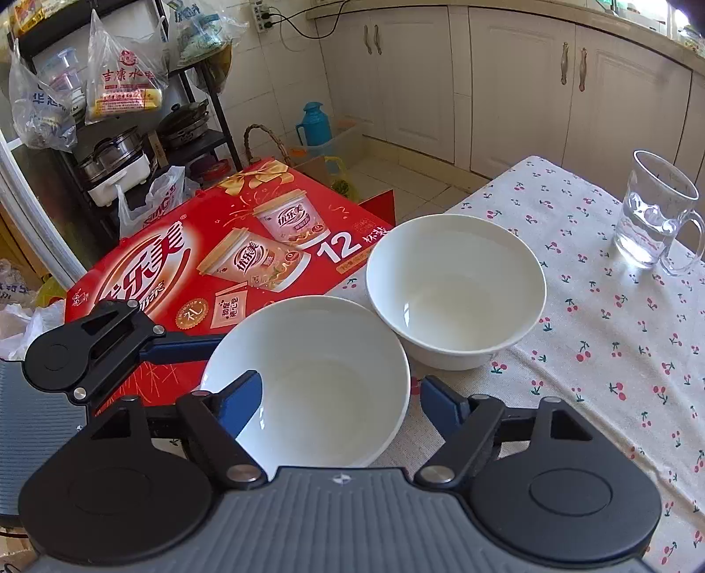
> What's the depth of the surface at (413, 272) in this frame? Roughly is fine.
0.22 metres
> Work out how far the surface at (469, 161) is from the camera's viewpoint. Roughly is fine.
1.17 metres
> Is the surface at (392, 77) in excess of 2 metres from the lens? Return a boolean.
False
> At what distance from the camera does the surface at (364, 228) appear? Roughly is fine.
0.35 metres
> Kindly provide the distance between the surface at (469, 161) and the surface at (413, 272). Roughly is fine.
1.19 metres
> Which is nearer to the camera, would you say: the surface at (456, 136) or the surface at (172, 265)?
The surface at (172, 265)
